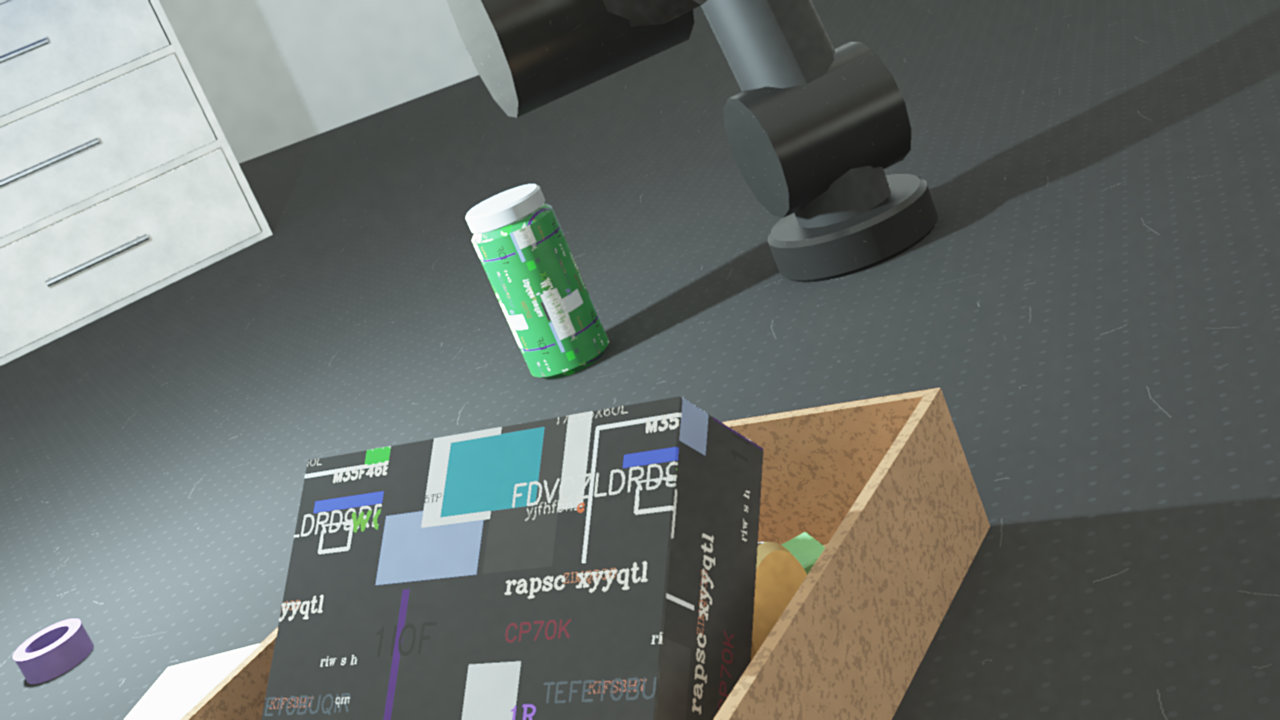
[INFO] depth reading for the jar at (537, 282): 1.2 metres.
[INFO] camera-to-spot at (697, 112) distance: 2.0 metres.
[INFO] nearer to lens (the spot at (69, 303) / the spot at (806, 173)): The spot at (806, 173).
